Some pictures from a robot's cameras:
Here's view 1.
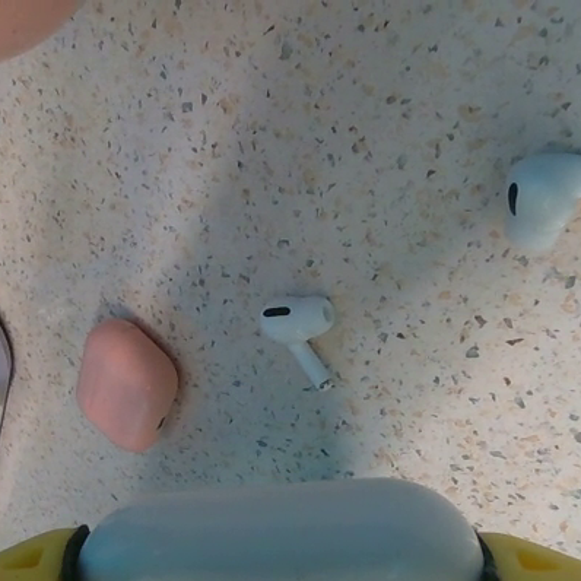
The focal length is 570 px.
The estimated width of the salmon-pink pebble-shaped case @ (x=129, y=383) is 46 millimetres.
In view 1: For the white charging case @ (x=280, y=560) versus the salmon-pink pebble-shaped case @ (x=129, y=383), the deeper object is the salmon-pink pebble-shaped case.
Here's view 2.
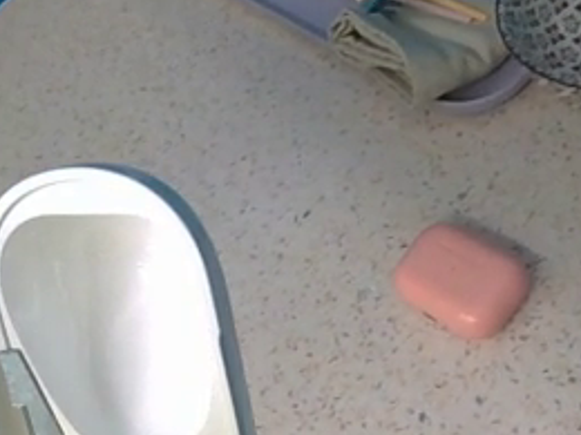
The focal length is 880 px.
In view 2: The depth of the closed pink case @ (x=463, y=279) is 400 millimetres.
